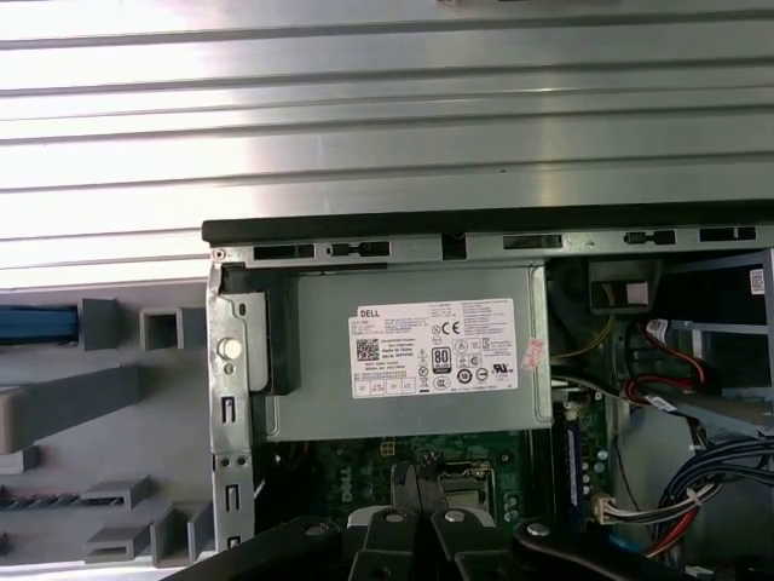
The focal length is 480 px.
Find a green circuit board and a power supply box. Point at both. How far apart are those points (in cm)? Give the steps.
Green circuit board: at (328, 466), depth ≈ 35.8 cm
Power supply box: at (410, 357), depth ≈ 22.2 cm
Offset across the image ≈ 11.3 cm
Depth offset = 35.8 - 22.2 = 13.6 cm
Distance = √(offset across the image² + depth offset²) = √(11.3² + 13.6²) = 17.7 cm
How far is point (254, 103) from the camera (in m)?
0.382
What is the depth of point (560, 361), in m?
0.370
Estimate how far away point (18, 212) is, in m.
0.376
